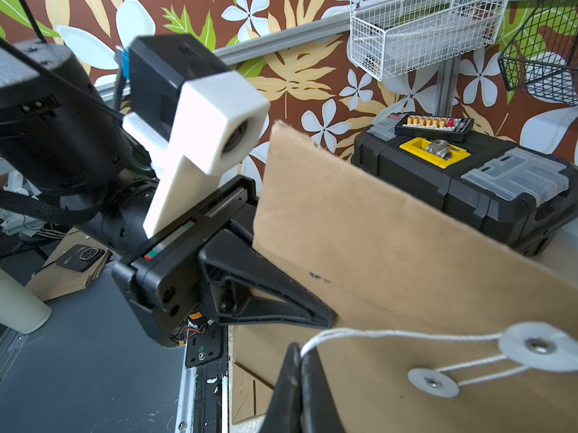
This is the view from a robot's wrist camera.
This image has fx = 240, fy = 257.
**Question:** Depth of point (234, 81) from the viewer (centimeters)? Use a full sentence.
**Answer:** The estimated depth of point (234, 81) from the camera is 9.9 centimeters.

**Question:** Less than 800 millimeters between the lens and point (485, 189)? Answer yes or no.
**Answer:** Yes.

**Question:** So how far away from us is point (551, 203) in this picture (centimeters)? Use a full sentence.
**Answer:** The estimated depth of point (551, 203) from the camera is 35.7 centimeters.

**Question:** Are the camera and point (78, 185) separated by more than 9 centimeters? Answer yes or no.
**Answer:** Yes.

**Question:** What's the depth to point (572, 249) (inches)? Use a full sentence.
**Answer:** The distance from the camera to point (572, 249) is 18.0 inches.

